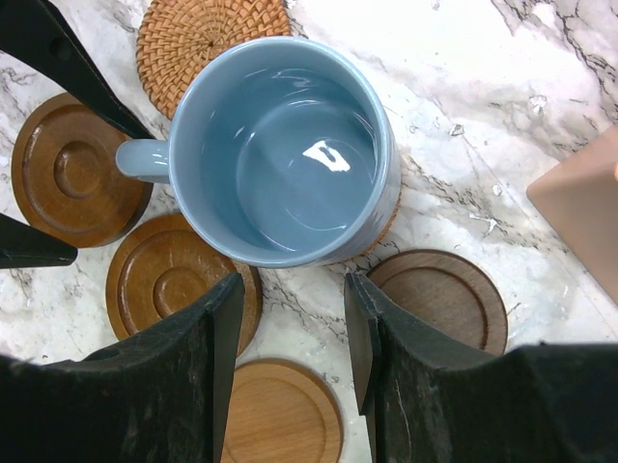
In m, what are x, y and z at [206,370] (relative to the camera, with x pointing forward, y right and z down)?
(0.090, -0.025, 0.033)

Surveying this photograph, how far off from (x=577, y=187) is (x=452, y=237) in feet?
0.245

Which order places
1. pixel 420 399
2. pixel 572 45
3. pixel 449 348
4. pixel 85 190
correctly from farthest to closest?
1. pixel 85 190
2. pixel 572 45
3. pixel 449 348
4. pixel 420 399

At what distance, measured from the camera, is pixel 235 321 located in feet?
0.414

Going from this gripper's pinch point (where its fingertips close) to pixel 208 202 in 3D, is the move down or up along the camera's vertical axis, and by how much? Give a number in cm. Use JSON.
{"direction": "up", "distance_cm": 3.2}

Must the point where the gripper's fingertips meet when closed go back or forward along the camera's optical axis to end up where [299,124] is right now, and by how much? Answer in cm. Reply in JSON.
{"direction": "forward", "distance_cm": 4.7}

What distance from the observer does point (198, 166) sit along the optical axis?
0.166 m

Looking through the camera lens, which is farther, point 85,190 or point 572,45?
point 85,190

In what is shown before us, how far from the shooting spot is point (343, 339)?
23.7 centimetres

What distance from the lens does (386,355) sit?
77 mm

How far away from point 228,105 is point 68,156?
0.170 metres

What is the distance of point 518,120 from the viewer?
0.214 meters

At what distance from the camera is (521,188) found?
21.5cm

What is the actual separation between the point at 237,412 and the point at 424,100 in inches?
8.95

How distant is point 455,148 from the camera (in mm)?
221

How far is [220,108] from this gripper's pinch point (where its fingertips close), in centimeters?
8.0

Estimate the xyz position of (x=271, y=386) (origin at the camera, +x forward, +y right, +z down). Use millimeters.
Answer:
(240, -25, 97)

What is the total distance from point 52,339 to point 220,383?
0.808 feet

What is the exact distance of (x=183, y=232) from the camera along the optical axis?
0.811 ft

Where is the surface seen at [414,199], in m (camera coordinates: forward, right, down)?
(0.227, 0.062, -0.020)

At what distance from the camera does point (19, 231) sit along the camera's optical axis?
0.187m

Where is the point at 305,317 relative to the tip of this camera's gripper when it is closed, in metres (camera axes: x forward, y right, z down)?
(0.092, 0.003, 0.035)

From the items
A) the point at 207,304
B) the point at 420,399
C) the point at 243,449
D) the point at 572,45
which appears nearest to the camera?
the point at 420,399

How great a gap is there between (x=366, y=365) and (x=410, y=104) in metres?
0.177

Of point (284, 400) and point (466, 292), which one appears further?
point (284, 400)

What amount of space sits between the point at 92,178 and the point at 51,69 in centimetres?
14.7
